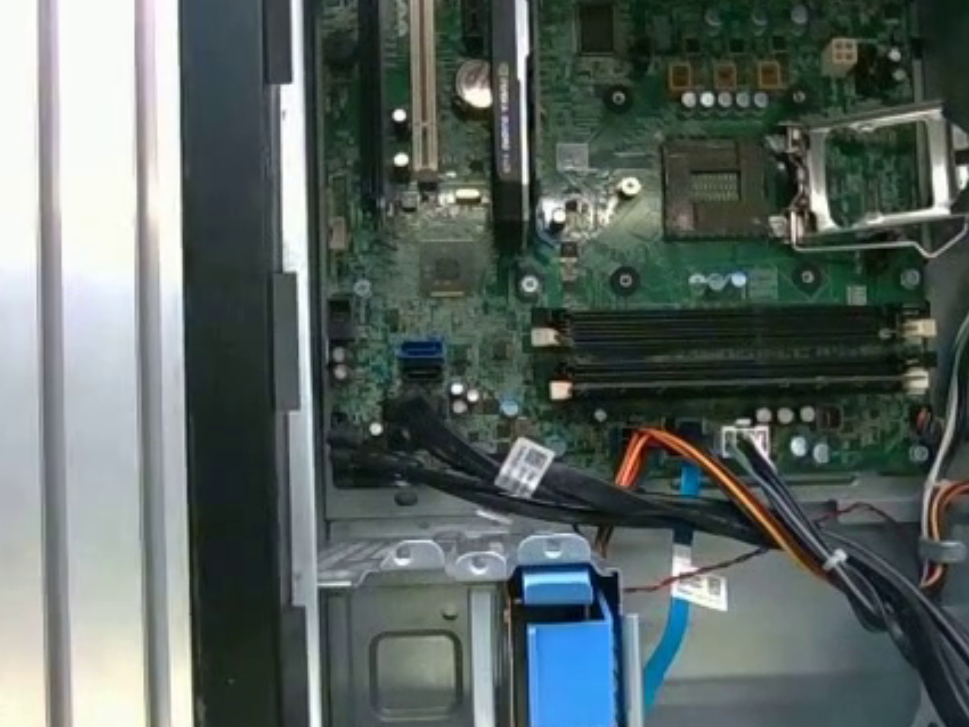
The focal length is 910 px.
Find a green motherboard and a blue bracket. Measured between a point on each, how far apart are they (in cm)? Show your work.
Green motherboard: at (564, 71), depth ~ 36.7 cm
Blue bracket: at (568, 652), depth ~ 21.9 cm
Difference in the image plane ~ 20.2 cm
Depth difference = 36.7 - 21.9 = 14.8 cm
Total distance = sqrt(difference in the image plane**2 + depth difference**2) = sqrt(20.2**2 + 14.8**2) = 25.0 cm
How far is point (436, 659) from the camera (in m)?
0.370
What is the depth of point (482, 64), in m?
0.357
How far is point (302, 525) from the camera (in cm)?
20.5
